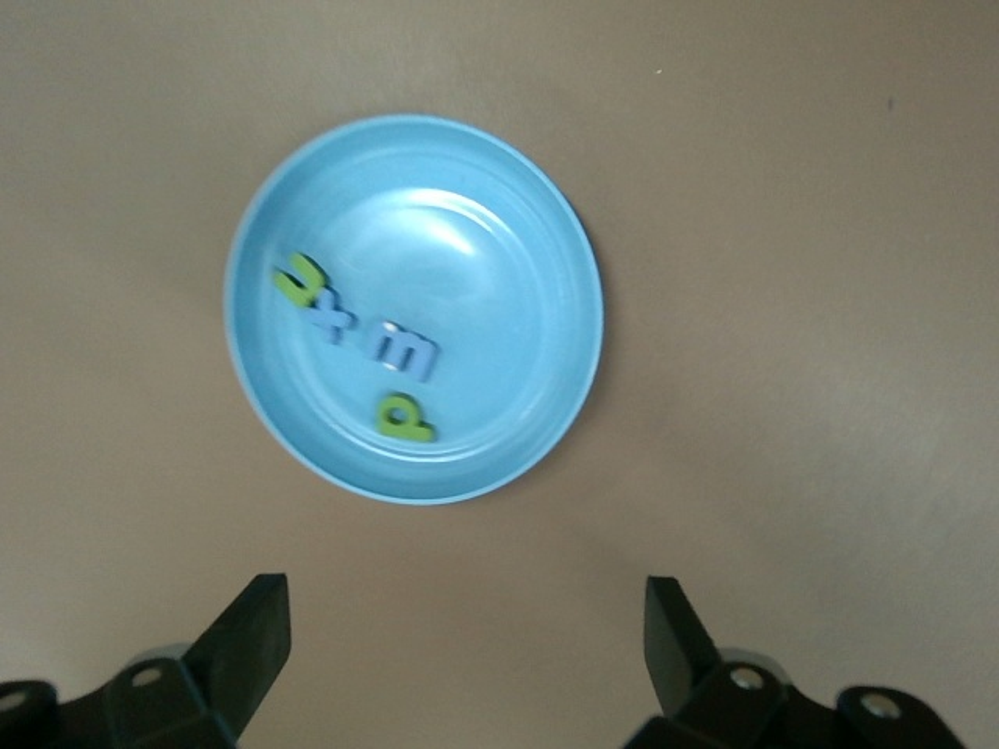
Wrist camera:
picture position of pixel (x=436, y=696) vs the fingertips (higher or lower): lower
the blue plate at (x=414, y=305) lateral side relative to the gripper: left
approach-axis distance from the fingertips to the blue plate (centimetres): 17.6
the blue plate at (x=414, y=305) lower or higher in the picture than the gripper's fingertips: higher
